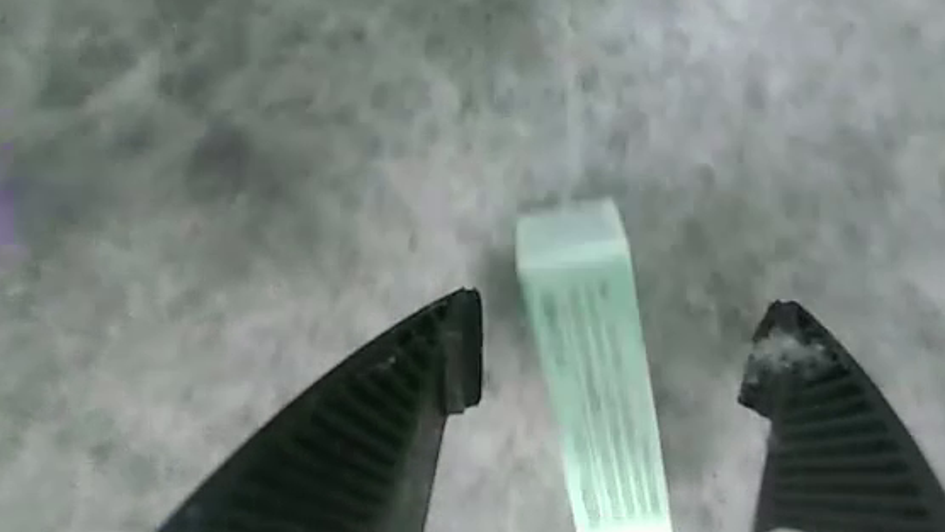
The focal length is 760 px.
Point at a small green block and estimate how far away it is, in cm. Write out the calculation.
Pixel: (597, 464)
Endpoints: (550, 395), (650, 378)
Apparent span = sqrt((650 - 550)^2 + (395 - 378)^2) = 101 px
Physical span ≈ 1.6 cm
Distance from the camera = focal length * physical span / apparent span = 760 * 1.6 / 101 = 12.0 cm
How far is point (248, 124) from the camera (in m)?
0.117
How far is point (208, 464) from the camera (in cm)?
13.7
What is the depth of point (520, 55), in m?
0.115
